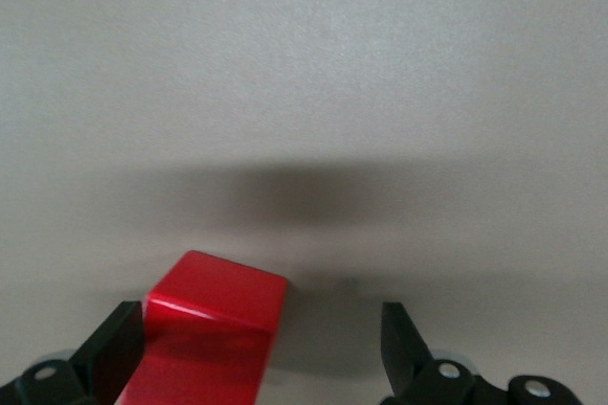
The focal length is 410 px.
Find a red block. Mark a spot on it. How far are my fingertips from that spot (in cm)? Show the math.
Where the fingertips would meet: at (263, 311), depth ≈ 16.4 cm
Red block: at (212, 313), depth ≈ 14.6 cm
Forward = object depth - fingertip depth = 14.6 - 16.4 = -1.8 cm
Right of the fingertips ≈ -1.7 cm
Down from the fingertips ≈ -0.6 cm
Total distance = √(forward² + right² + down²) = √((-1.8)² + (-1.7)² + (-0.6)²) = 2.5 cm
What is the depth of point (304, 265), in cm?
18.9
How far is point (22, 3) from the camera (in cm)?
18.0
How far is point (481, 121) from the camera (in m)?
0.177
